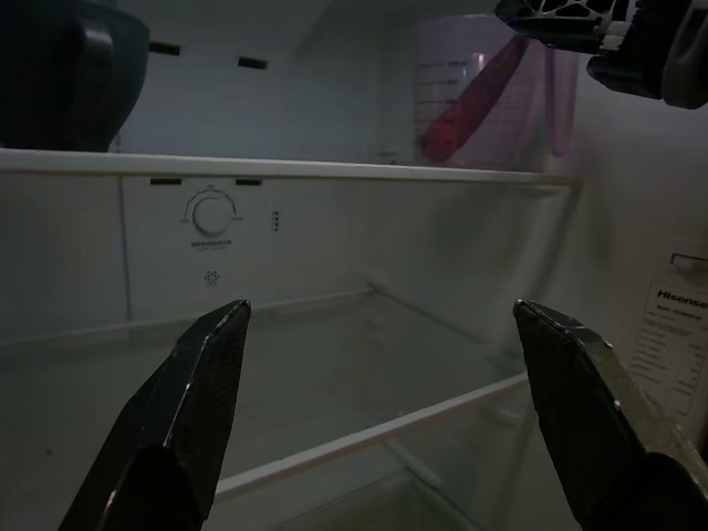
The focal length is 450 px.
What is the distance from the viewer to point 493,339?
0.444m

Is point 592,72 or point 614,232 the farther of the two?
point 614,232

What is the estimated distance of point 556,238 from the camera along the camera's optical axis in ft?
1.257

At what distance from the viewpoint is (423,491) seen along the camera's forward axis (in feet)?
1.812

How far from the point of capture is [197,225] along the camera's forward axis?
0.475 meters

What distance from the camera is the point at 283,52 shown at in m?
0.476

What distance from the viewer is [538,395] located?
0.308ft

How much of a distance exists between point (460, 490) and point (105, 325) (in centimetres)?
42.0

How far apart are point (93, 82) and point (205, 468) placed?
7.16 inches

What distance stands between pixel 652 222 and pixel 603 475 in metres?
0.312

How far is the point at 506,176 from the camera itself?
304mm

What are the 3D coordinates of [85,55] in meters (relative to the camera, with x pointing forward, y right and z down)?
(0.181, -0.110, -0.084)

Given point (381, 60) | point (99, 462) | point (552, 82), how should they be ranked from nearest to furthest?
point (99, 462)
point (552, 82)
point (381, 60)

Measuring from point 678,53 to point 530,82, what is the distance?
0.141 metres

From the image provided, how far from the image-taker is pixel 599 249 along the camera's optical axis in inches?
13.93

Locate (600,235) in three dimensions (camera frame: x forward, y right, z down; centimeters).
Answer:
(35.2, 19.0, -2.3)

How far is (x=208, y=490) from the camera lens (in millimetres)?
75

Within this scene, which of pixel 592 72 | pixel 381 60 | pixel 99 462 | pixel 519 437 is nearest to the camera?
pixel 99 462

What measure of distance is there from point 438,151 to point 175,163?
22.6cm

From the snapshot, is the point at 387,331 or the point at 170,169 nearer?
the point at 170,169

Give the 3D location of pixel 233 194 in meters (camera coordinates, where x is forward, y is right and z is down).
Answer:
(0.489, -0.134, -0.077)

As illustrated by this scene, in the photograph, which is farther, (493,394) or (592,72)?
(493,394)
